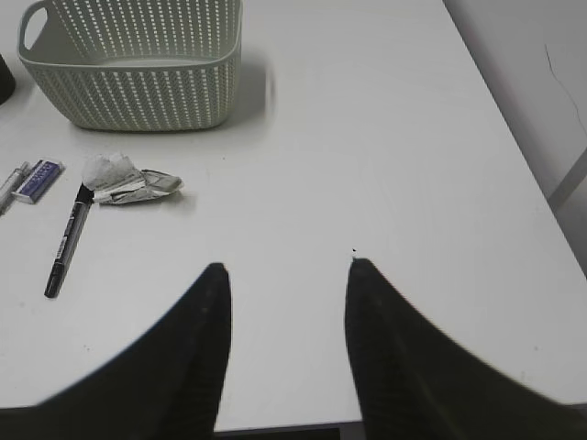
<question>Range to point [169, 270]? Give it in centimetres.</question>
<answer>36.9</answer>
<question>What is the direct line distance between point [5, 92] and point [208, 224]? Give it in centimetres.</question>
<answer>29.3</answer>
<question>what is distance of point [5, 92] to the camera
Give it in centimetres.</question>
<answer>49.5</answer>
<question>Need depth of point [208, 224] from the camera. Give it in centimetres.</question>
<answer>39.8</answer>
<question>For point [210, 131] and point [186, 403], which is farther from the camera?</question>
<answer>point [210, 131]</answer>
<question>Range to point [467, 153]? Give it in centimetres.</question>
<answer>45.3</answer>
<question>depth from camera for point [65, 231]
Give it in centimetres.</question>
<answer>38.5</answer>
